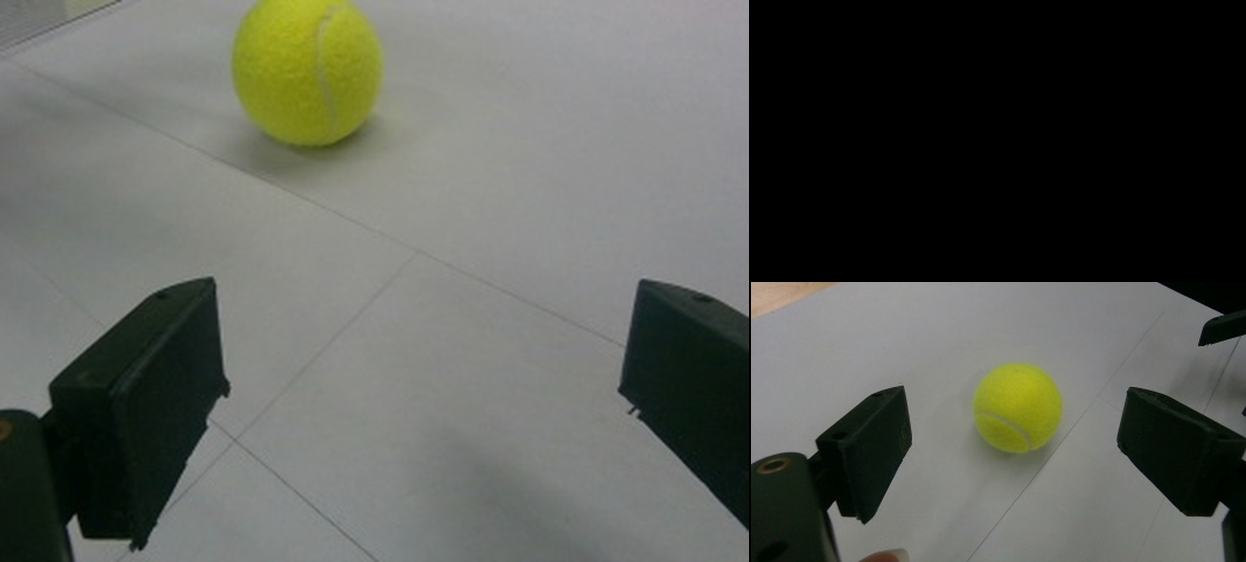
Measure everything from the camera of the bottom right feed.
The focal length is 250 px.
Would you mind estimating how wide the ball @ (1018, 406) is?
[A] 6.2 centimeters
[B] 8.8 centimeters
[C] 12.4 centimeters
A

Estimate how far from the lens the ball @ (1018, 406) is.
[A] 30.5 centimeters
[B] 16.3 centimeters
B

